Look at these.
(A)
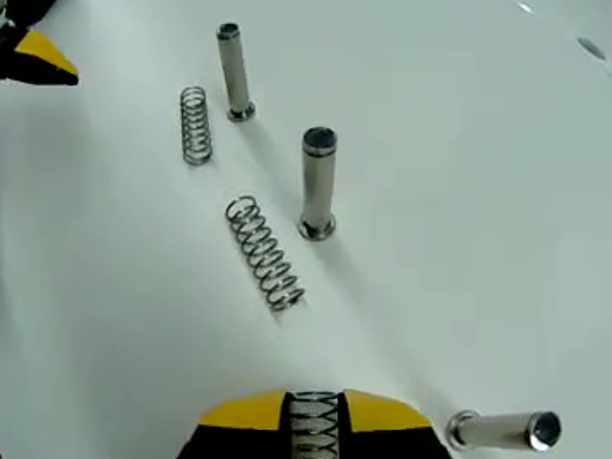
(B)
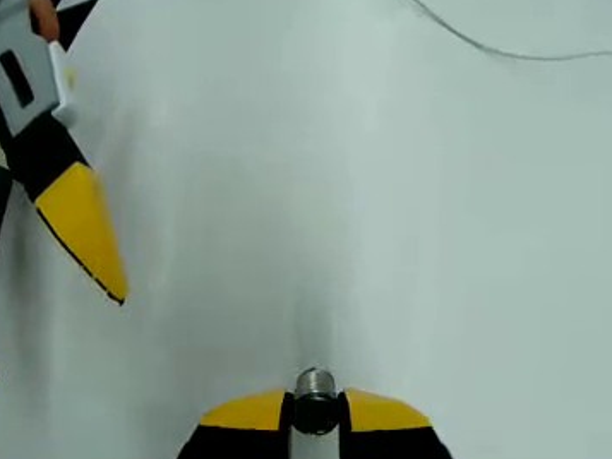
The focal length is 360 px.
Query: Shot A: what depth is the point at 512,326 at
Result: 140 millimetres
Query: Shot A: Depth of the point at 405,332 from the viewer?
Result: 141 millimetres
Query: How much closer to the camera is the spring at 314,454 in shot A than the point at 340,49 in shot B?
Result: 87 millimetres
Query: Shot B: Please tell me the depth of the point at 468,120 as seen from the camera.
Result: 192 millimetres
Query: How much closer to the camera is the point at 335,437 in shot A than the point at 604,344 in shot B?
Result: 35 millimetres
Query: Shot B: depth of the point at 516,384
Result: 152 millimetres
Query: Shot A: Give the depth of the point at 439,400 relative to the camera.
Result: 127 millimetres
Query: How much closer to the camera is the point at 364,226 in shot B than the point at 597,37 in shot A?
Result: 123 millimetres
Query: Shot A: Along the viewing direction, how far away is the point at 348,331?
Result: 142 millimetres
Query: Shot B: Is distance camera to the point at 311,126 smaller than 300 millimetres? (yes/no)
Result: yes
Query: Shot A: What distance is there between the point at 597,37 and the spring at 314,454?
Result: 522 millimetres
